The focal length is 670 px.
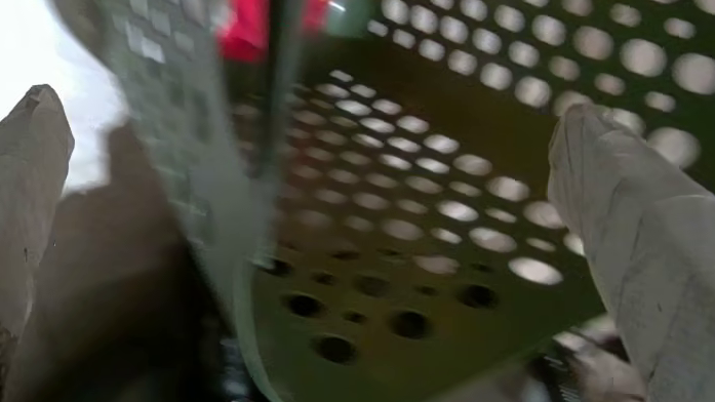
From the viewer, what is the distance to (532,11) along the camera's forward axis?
0.399 m

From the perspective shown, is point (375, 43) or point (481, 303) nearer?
point (481, 303)

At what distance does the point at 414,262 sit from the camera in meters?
0.359

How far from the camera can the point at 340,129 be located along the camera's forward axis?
45.1cm

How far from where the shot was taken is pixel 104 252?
545 millimetres

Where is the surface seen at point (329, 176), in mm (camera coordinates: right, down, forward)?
(-18, -15, 413)

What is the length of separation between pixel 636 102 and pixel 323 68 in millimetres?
216

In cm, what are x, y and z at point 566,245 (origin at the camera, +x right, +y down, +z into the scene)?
(10.7, 2.3, 37.1)

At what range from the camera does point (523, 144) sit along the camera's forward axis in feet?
1.348

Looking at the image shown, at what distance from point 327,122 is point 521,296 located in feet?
0.595

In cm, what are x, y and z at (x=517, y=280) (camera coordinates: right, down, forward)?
(7.8, 3.9, 35.2)

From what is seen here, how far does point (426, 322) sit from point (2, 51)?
34.0 centimetres

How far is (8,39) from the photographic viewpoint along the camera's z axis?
43.0 cm

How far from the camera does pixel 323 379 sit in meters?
0.284

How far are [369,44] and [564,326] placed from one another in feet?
0.829

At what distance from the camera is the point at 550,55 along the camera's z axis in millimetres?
397

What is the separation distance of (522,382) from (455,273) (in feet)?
0.509

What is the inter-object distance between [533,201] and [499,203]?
1.9 cm

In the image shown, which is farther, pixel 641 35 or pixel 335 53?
pixel 335 53

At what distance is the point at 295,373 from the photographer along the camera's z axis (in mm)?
282
